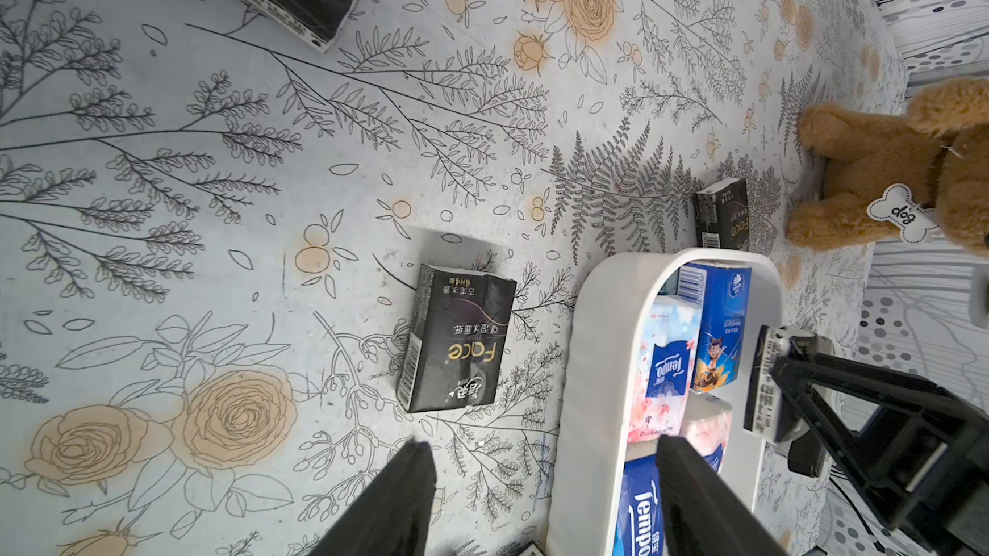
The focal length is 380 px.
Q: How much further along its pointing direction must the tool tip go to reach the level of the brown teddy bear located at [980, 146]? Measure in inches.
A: 9.6
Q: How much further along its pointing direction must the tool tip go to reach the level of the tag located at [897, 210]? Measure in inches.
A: 10.6
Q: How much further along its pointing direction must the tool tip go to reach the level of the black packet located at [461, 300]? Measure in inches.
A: 3.4
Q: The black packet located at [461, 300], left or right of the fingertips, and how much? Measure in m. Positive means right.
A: -0.036
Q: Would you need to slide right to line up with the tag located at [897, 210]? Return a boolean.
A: true
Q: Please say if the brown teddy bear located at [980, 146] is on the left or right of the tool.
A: right
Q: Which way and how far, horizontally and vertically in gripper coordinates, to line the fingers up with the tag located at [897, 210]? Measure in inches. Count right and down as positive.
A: [13.3, 2.1]
